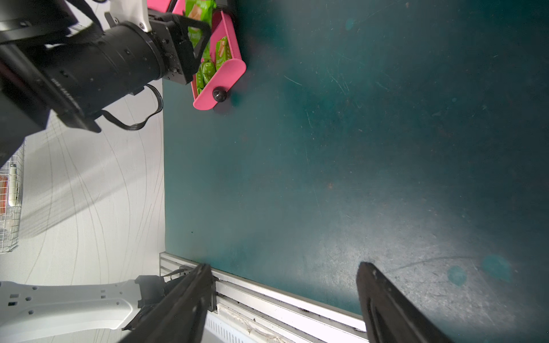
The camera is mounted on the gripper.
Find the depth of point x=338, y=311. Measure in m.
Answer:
~0.249m
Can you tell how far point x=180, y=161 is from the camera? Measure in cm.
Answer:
~61.5cm
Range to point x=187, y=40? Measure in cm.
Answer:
~24.0cm
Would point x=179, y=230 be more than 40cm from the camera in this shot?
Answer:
Yes
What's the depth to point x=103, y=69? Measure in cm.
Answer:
~18.8cm
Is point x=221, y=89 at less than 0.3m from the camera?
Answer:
No
